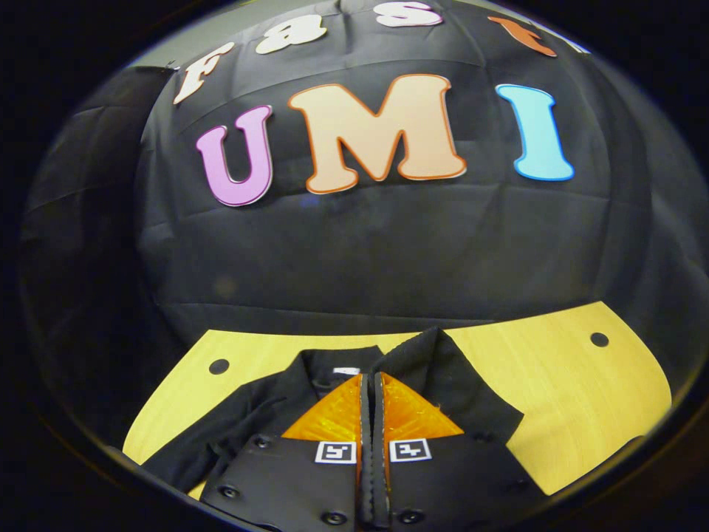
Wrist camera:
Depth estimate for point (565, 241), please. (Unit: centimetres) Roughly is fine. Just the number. 41
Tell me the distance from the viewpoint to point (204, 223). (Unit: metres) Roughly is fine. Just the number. 0.65
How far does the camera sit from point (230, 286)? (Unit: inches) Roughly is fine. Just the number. 28
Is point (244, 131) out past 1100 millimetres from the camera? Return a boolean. False
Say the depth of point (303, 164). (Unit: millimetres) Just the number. 519
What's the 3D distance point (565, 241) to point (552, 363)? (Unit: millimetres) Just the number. 329
